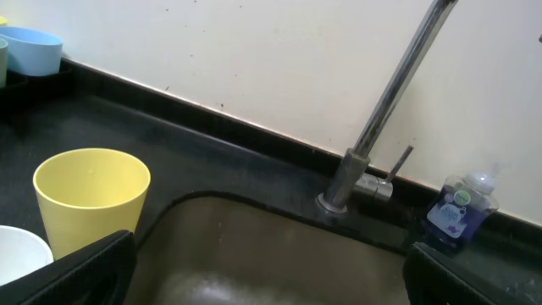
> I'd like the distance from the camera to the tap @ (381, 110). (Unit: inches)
14.4 inches
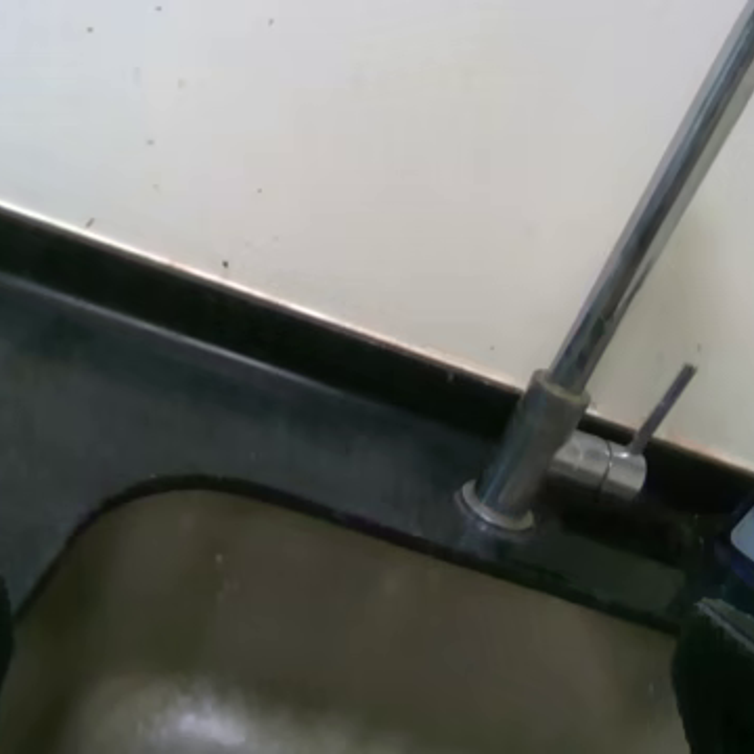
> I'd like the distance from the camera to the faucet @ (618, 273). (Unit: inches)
14.5 inches
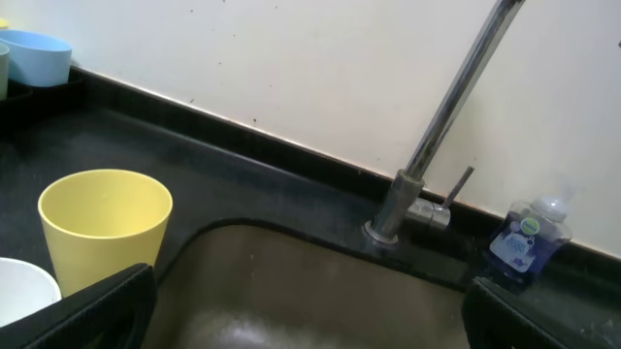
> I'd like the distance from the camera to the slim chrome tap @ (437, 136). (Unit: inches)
14.6 inches
